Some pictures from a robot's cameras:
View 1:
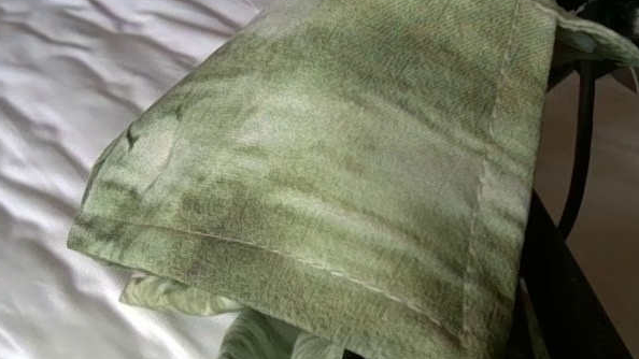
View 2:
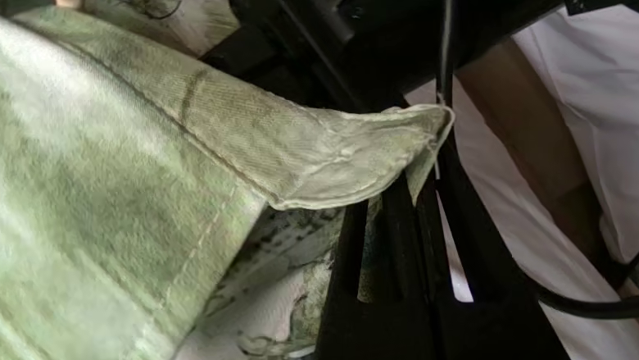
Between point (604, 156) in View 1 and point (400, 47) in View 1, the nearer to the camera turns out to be point (400, 47) in View 1.
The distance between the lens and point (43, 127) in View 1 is 543 millimeters.
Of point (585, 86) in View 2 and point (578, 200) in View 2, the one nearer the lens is point (585, 86) in View 2.
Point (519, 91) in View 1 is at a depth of 86 millimeters.
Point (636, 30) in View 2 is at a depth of 888 millimeters.
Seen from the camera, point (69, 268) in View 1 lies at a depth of 473 millimeters.
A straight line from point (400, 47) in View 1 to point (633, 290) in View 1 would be 474 millimeters long.
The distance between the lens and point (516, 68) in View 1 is 87 millimeters.
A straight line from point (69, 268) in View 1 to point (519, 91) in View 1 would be 437 millimeters long.
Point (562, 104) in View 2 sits 1103 millimeters from the camera.
